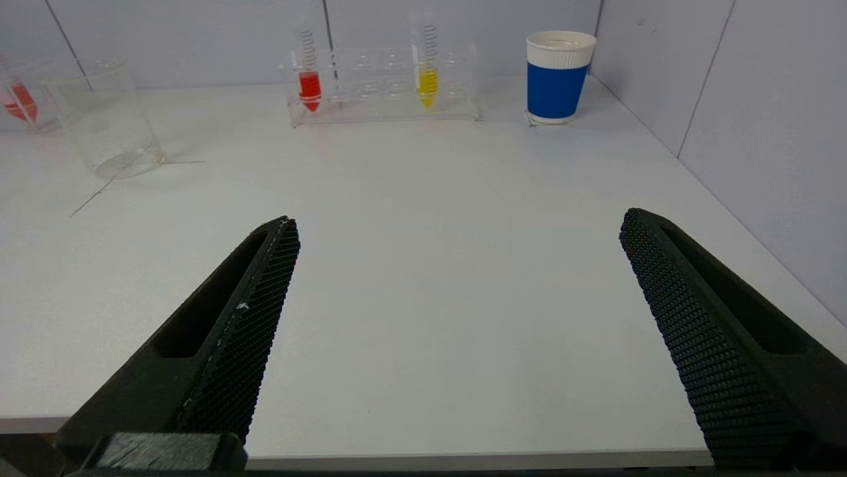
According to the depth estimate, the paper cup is 18 inches from the camera.
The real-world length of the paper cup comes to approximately 4 inches.
